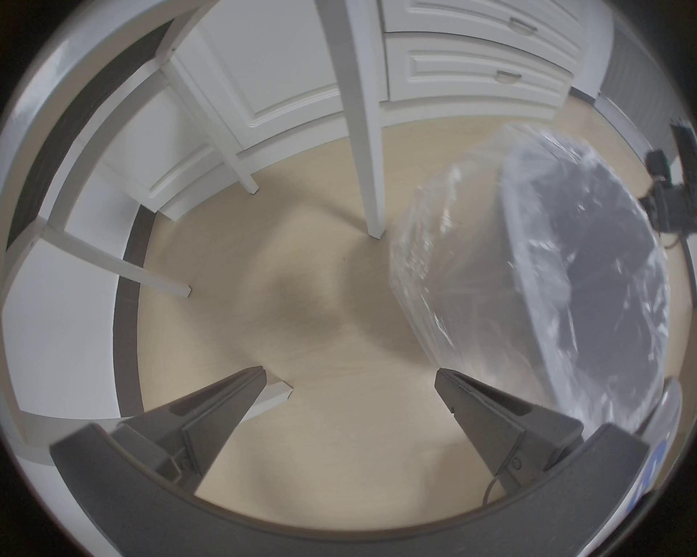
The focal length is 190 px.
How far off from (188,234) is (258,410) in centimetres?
56.5

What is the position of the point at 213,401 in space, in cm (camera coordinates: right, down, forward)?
(-5.0, 4.5, 5.2)

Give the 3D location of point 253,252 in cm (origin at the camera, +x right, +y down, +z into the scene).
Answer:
(-21.2, -6.0, 39.4)

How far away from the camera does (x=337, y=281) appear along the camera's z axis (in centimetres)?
33.5

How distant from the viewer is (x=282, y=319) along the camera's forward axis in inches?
13.13

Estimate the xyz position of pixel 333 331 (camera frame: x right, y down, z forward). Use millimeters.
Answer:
(-25, 89, 309)

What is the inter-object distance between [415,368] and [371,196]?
261 mm

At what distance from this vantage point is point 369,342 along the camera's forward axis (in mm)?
293

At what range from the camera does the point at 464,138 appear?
1.285ft

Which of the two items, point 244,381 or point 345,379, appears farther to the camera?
point 345,379

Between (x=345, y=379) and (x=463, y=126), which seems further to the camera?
(x=463, y=126)

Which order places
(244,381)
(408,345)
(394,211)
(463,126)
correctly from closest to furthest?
(244,381) < (408,345) < (394,211) < (463,126)

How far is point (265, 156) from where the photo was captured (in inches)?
17.77

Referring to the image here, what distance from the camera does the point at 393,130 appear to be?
0.442 metres

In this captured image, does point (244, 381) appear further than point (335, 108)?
No

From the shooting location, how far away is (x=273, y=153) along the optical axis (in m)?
0.454

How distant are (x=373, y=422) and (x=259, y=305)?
0.966ft

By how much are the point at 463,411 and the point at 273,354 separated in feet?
1.067

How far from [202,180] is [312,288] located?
0.497m

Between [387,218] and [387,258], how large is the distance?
0.280ft

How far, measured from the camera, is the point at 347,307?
1.042 ft

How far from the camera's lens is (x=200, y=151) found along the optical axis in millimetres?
351

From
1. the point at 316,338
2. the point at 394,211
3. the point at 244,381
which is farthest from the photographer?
the point at 394,211
